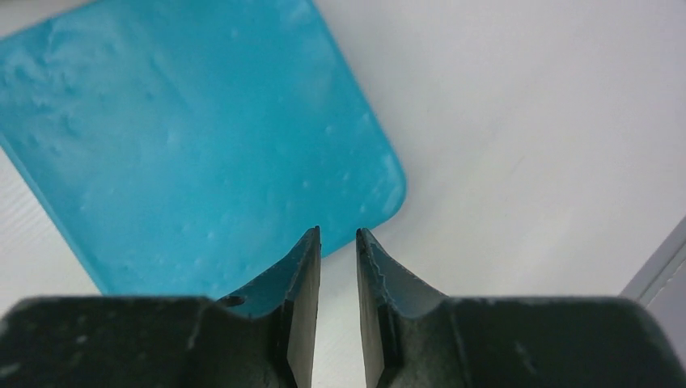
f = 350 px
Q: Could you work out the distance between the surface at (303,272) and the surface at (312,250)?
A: 0.019 m
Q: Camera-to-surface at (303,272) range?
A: 0.095 m
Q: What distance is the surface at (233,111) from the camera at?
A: 0.197 m
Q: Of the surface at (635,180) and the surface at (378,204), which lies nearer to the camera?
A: The surface at (378,204)
